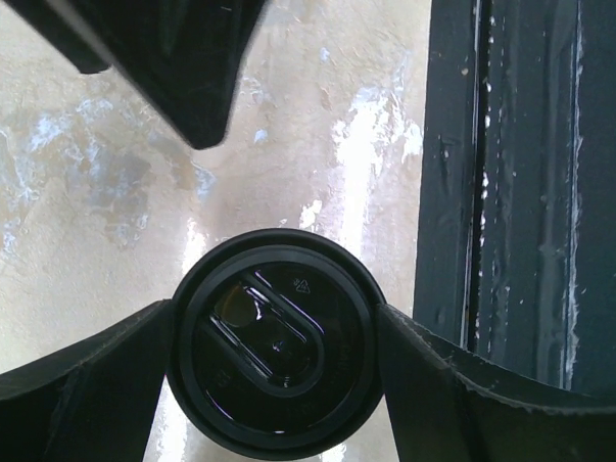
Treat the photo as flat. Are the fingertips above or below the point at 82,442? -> In the photo, the fingertips are above the point at 82,442.
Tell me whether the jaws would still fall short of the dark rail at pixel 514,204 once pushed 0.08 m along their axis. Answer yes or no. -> yes
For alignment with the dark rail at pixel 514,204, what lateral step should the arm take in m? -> About 0.155 m to the right, I think.
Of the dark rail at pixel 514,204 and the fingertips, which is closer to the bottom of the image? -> The fingertips are closer to the bottom edge than the dark rail at pixel 514,204.
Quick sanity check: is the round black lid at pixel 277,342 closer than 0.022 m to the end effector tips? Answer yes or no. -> yes
